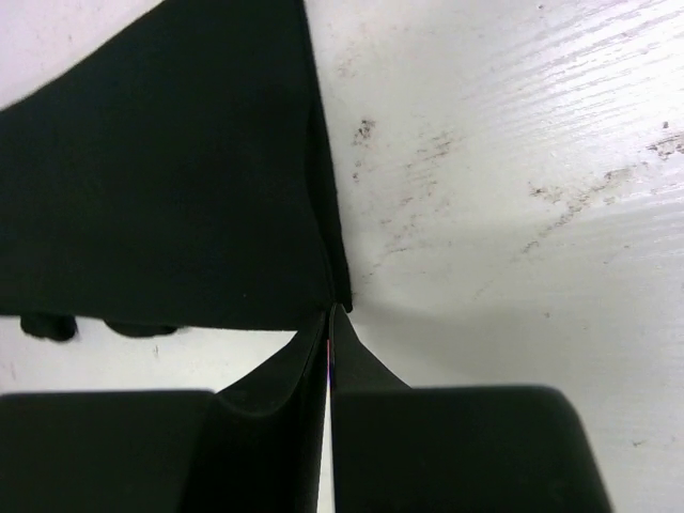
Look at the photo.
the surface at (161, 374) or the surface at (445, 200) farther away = The surface at (161, 374)
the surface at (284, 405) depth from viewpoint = 64 mm
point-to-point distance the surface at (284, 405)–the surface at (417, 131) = 118 mm
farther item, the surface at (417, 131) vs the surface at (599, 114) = The surface at (417, 131)
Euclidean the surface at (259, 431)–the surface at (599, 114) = 131 mm
